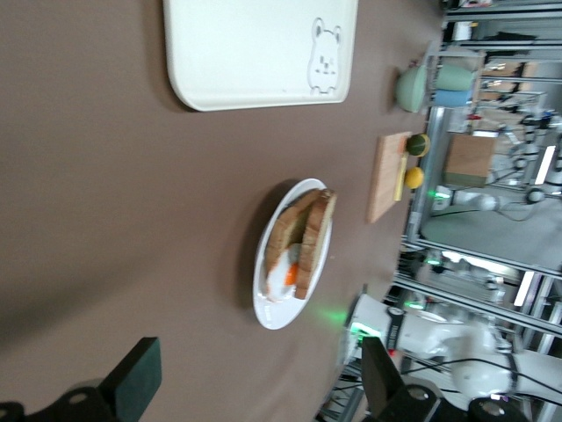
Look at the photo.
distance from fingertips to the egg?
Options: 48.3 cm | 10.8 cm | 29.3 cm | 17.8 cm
29.3 cm
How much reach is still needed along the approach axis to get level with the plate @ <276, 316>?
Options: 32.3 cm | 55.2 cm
32.3 cm
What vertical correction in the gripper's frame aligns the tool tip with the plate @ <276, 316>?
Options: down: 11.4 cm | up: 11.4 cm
down: 11.4 cm
